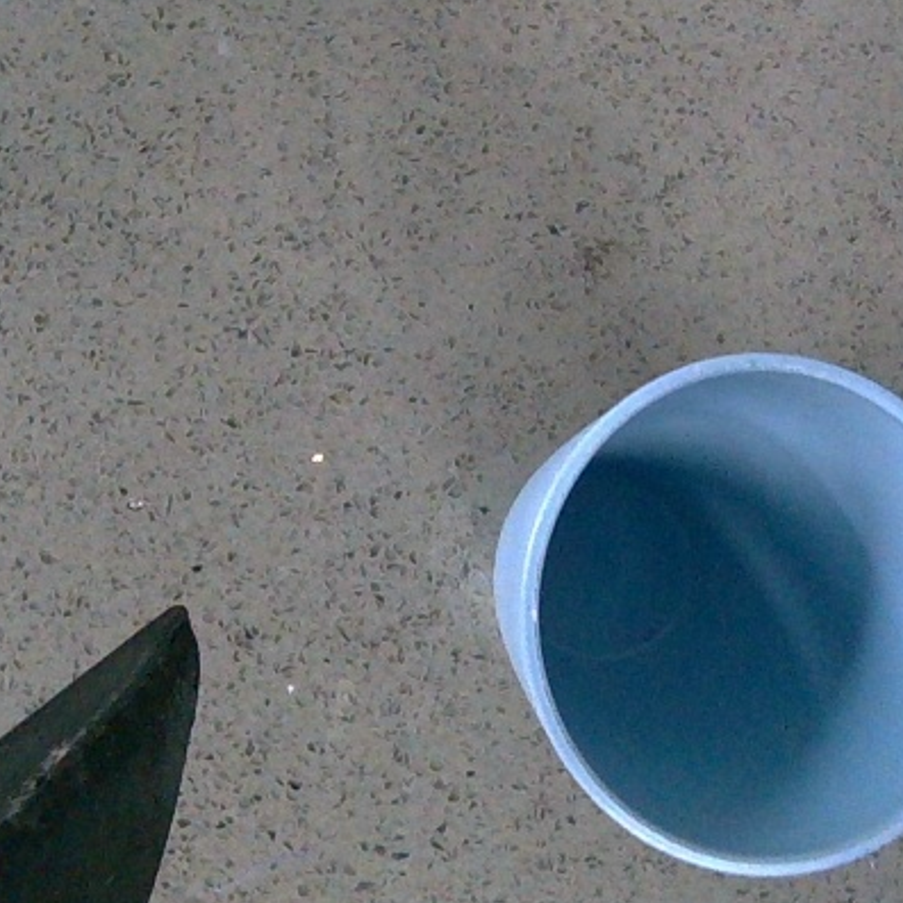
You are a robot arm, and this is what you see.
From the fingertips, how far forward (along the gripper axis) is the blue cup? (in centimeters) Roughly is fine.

About 10 cm

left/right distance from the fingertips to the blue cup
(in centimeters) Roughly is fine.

5 cm right

